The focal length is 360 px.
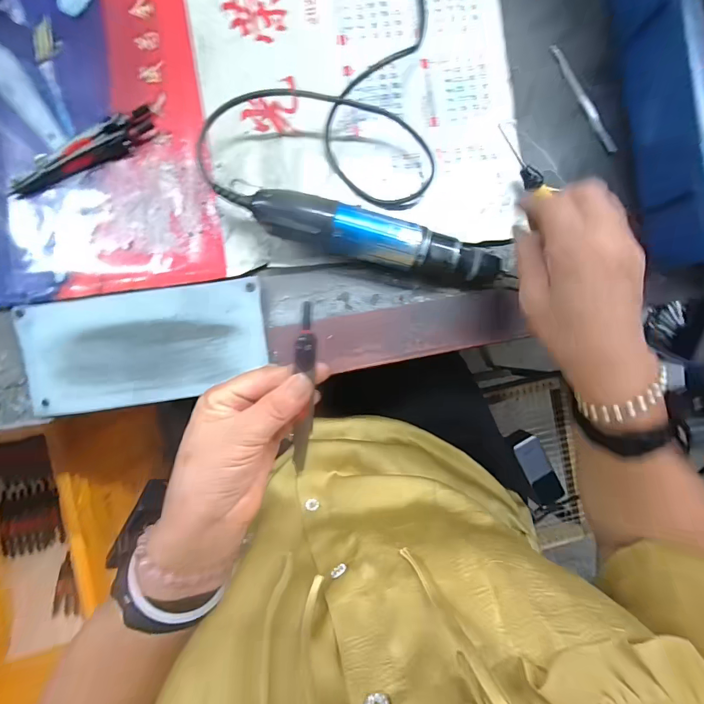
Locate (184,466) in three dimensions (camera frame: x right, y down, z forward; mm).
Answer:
(-100, 68, 213)

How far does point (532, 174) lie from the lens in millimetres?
312

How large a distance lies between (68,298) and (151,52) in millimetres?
224

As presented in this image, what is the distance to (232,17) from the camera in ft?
1.034

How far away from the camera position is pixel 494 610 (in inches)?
7.72

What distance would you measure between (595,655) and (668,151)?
1.217 feet

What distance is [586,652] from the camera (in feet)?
0.565

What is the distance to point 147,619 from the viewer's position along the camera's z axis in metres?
0.216

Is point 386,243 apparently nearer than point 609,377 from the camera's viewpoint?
No

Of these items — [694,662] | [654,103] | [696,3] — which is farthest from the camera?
[654,103]

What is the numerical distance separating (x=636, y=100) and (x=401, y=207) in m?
0.230

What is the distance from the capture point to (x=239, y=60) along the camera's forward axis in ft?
1.039

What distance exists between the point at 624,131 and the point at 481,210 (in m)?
0.153

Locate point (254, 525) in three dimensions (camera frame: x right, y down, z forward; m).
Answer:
(-0.082, 0.145, 0.299)

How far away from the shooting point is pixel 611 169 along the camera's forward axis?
34.3 cm

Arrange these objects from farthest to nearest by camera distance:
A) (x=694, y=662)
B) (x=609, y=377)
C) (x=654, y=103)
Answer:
1. (x=654, y=103)
2. (x=609, y=377)
3. (x=694, y=662)

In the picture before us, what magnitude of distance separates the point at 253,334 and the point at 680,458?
0.333 meters

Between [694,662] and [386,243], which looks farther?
[386,243]

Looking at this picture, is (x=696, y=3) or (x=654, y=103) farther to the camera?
(x=654, y=103)

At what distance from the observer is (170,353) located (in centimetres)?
29.9

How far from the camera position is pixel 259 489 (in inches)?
9.73

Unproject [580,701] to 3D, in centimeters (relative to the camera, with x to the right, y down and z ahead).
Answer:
(10.0, 15.3, 15.7)

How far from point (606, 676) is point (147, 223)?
0.415m
